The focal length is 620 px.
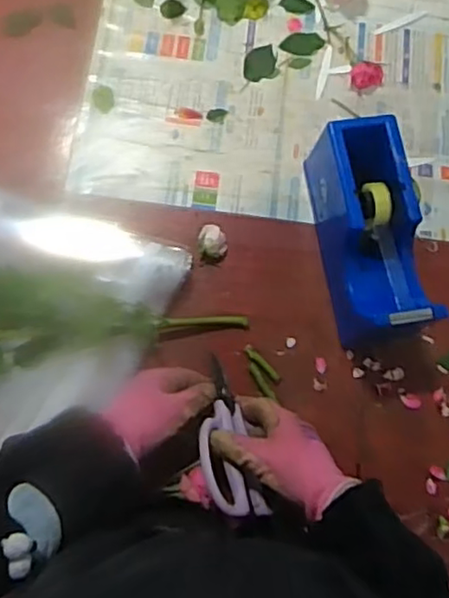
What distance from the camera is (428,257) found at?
656mm

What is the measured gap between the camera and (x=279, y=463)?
0.52 metres

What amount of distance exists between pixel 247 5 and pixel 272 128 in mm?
154

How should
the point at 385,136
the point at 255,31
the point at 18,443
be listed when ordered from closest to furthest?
the point at 18,443, the point at 385,136, the point at 255,31

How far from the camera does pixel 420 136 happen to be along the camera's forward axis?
0.68 m

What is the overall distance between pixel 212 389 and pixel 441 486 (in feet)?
0.76

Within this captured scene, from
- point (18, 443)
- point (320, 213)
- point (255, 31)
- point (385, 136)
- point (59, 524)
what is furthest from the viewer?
point (255, 31)

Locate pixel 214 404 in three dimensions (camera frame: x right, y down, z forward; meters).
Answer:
(-0.010, 0.096, 0.582)

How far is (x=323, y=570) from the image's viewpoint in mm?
397

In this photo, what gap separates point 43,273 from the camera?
61.7 cm

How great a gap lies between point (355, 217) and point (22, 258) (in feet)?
1.07

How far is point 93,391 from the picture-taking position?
61.2cm

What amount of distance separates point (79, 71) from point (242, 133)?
19.4cm

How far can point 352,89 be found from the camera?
0.69 meters

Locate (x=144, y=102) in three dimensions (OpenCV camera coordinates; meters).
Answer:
(-0.088, -0.216, 0.668)

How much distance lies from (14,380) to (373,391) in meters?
0.34

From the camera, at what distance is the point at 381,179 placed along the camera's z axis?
57.0 cm

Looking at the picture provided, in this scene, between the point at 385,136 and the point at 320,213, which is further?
the point at 320,213

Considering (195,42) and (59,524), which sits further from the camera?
(195,42)

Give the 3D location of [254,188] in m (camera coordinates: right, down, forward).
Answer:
(0.032, -0.118, 0.660)

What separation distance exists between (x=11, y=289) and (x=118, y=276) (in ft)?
0.36

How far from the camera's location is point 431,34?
0.71 metres

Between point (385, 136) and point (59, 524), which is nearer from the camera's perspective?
point (59, 524)
